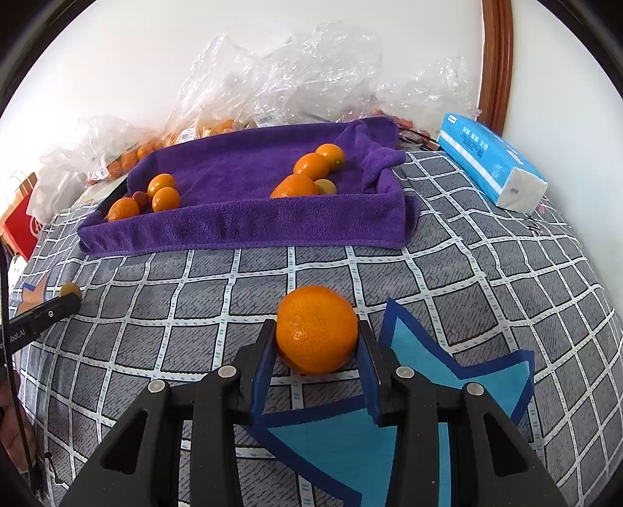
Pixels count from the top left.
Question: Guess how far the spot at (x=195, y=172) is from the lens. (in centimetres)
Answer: 27.9

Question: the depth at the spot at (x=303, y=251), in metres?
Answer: 0.173

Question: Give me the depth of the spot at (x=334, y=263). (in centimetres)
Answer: 16.4

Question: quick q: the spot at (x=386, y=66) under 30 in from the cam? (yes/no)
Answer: Yes.

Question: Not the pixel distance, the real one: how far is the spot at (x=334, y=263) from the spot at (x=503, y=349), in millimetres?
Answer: 125

